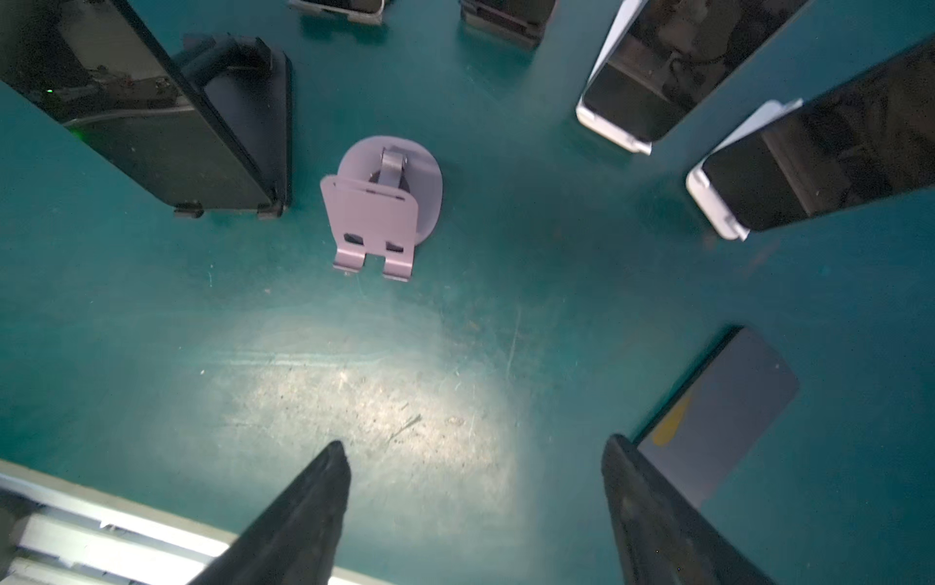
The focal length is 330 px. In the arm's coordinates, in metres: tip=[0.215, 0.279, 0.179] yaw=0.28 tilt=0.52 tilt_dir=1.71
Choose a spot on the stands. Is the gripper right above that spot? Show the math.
Stands: at (379, 212)
Going straight down, the gripper lands at: (451, 360)
Offset right in the picture ≈ -0.050 m
Offset up in the picture ≈ 0.099 m
Picture right, in the arm's axes = (cos(yaw), sin(yaw)) = (cos(0.28), sin(0.28)) = (0.961, 0.276)
Picture up, in the arm's axes = (-sin(yaw), cos(yaw)) = (-0.276, 0.961)
Move = offset right × picture right + offset up × picture up = -0.050 × (0.961, 0.276) + 0.099 × (-0.276, 0.961) = (-0.075, 0.081) m
Target = tip + move = (0.215, 0.279) + (-0.075, 0.081) = (0.140, 0.360) m
Length of the move = √((-0.075)² + 0.081²) = 0.110 m
Lined up (within 0.02 m)? 0.110 ≥ 0.02, so no
